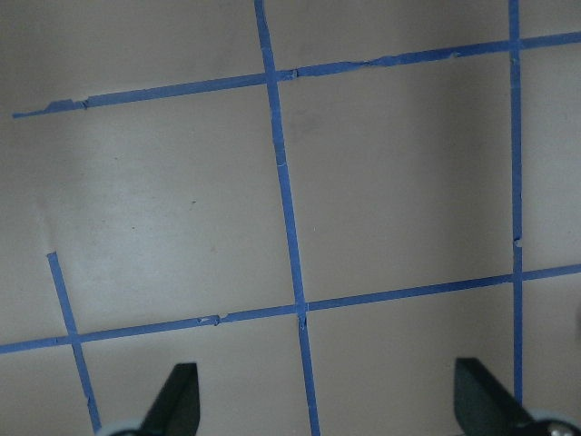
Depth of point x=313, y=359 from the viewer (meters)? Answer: The estimated depth of point x=313, y=359 from the camera is 0.475 m.
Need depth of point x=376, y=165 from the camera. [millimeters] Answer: From where the picture was taken, point x=376, y=165 is about 430 mm away.
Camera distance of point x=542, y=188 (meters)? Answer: Relative to the camera, point x=542, y=188 sits at a depth of 0.442 m.
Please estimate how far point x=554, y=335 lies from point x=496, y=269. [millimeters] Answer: The distance of point x=554, y=335 from point x=496, y=269 is about 112 mm.
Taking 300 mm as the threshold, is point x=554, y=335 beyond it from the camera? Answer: yes
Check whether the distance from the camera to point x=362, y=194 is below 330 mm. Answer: no
